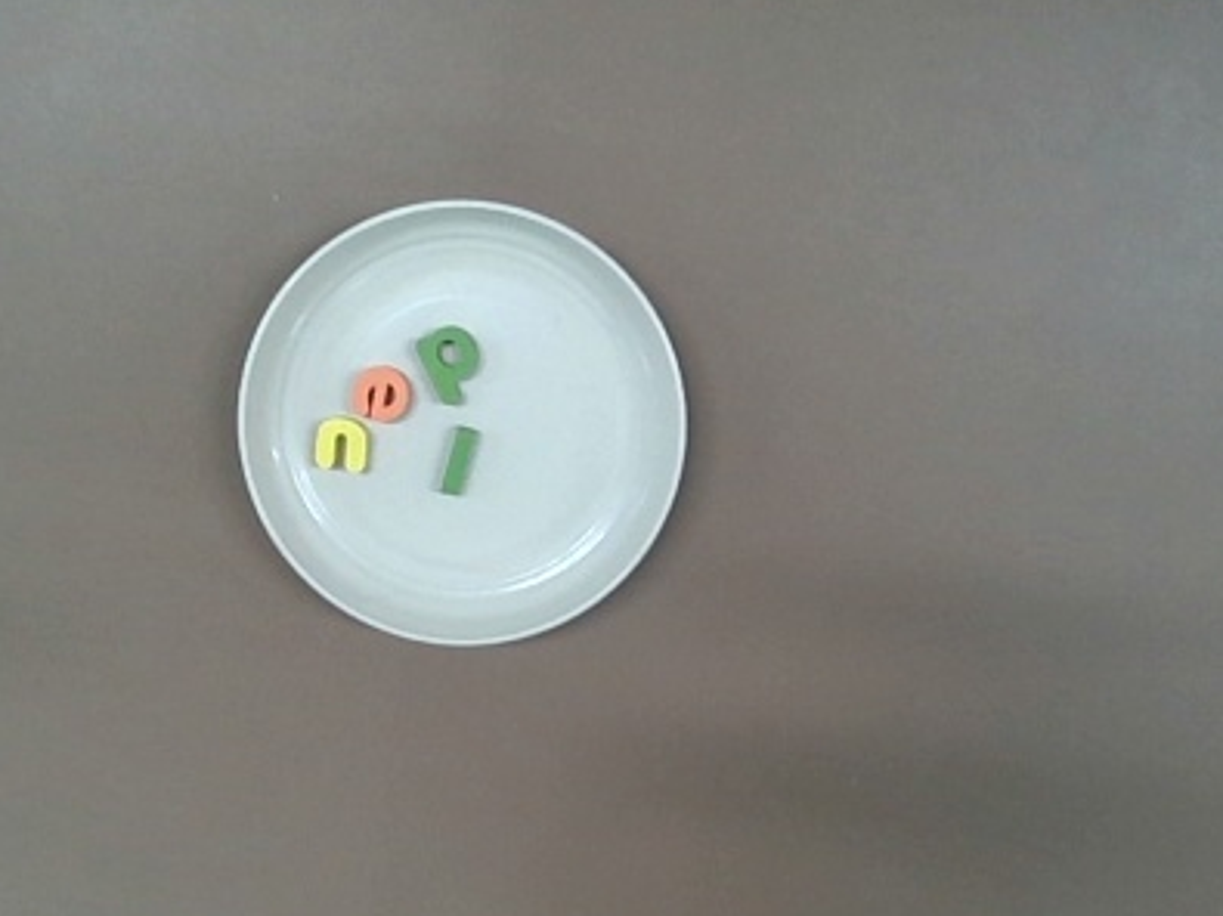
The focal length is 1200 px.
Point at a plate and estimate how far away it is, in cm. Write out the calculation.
Pixel: (465, 422)
Opposite edges: (239, 423), (685, 423)
Span in pixels = 685 - 239 = 446 px
Actual span ~ 19.7 cm
Distance from the camera = focal length * actual span / span in pixels = 1200 * 19.7 / 446 = 53.0 cm
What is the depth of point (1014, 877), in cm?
59.9
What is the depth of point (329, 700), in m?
0.586
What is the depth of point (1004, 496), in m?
0.555
